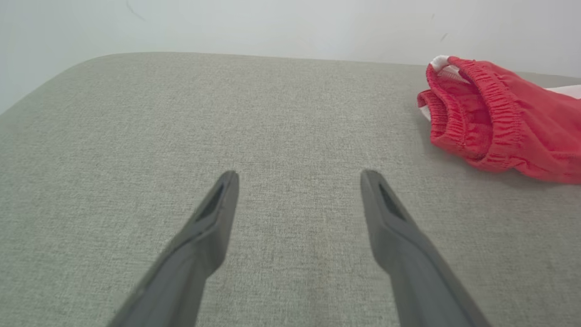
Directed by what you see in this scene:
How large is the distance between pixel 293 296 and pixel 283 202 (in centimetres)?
6.5

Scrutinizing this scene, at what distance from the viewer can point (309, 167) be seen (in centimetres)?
23.7

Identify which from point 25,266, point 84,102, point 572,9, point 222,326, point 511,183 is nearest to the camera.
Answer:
point 222,326

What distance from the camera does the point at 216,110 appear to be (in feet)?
0.984

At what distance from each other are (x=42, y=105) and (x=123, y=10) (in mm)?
324

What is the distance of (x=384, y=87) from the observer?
35.2 centimetres

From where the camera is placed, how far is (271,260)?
0.182 m

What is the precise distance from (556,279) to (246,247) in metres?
0.195

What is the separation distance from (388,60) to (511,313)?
0.535 meters

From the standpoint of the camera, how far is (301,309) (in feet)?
0.538

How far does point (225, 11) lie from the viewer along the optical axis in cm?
56.6

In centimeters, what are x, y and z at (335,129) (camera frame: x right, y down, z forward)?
(4.1, -3.1, 27.6)

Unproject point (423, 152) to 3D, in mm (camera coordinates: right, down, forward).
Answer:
(112, -10, 254)

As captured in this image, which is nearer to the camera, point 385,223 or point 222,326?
point 385,223

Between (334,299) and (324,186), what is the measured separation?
3.21 inches

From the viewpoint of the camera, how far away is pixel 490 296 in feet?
0.555

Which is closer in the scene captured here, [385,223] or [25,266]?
[385,223]

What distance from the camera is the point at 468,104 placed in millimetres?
234

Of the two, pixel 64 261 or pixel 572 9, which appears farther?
pixel 572 9

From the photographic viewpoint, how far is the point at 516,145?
8.22 inches

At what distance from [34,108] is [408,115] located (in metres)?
0.397

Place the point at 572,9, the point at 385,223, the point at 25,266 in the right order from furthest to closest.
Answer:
the point at 572,9 → the point at 25,266 → the point at 385,223

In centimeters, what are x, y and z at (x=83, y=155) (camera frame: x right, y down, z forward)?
(-17.1, -0.6, 25.1)
